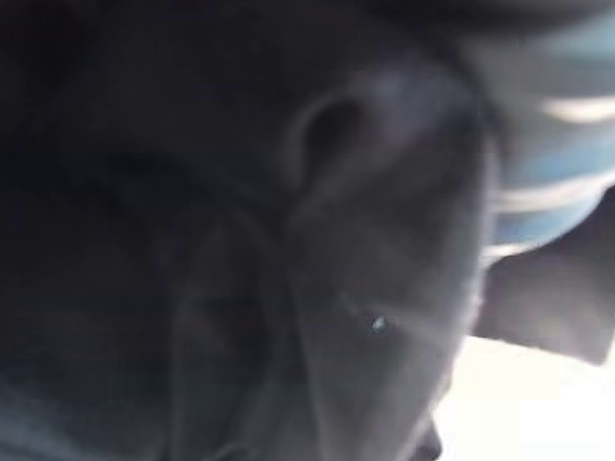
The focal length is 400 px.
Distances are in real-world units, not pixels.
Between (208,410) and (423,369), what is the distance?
4.6 cm

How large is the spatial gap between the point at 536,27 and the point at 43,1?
0.311 ft

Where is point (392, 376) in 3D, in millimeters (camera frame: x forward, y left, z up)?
(86, -18, -31)

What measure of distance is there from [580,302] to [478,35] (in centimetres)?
18.5

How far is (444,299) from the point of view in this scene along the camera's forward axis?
83 millimetres

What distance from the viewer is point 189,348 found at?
77 millimetres

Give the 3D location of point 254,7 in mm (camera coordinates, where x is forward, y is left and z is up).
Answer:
(80, 11, 44)

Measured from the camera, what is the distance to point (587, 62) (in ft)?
0.277

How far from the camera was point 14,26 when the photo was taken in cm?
7.8

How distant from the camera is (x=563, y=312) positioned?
0.212m

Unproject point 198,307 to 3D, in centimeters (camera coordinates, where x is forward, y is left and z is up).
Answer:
(7.9, 2.2, -1.5)

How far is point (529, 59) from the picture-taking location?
0.273 feet

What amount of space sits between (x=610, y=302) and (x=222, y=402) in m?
0.215

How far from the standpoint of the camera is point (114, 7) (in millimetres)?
79

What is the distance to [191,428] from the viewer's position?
0.283ft

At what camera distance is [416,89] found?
0.085 m

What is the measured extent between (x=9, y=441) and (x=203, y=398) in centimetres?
4.4
